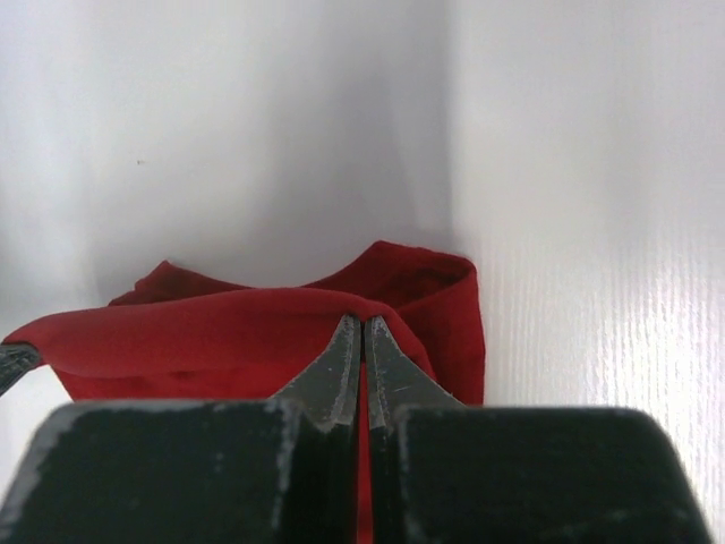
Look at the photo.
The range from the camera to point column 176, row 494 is 3.1 cm.
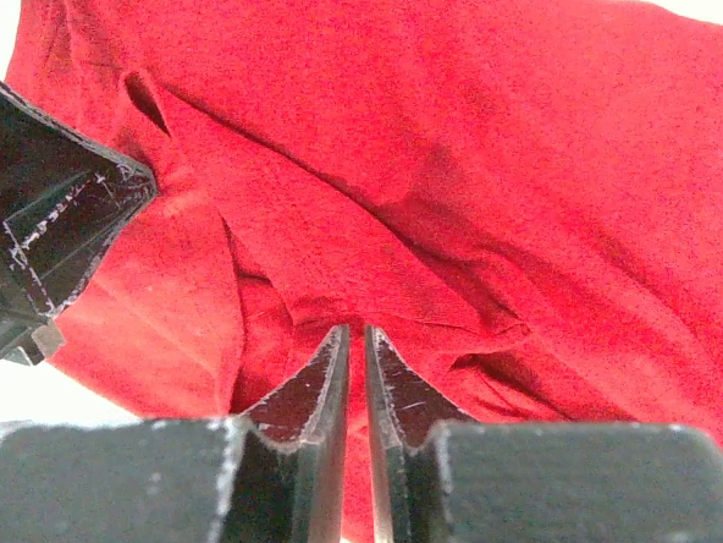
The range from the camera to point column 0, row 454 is 3.3 cm.
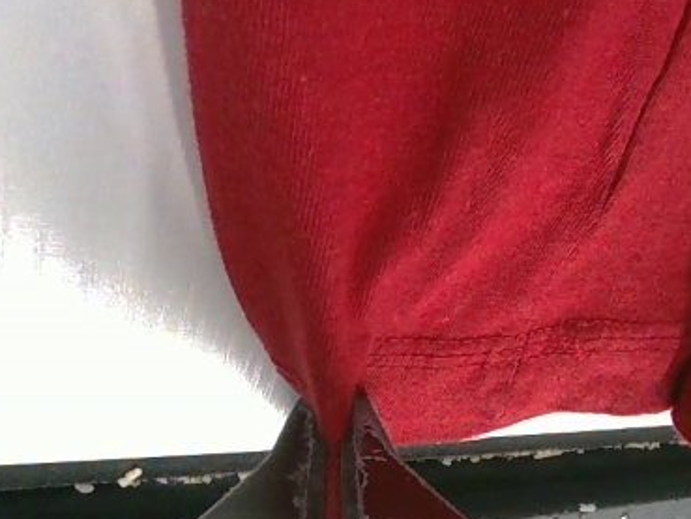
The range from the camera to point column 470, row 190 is 12.2 cm.
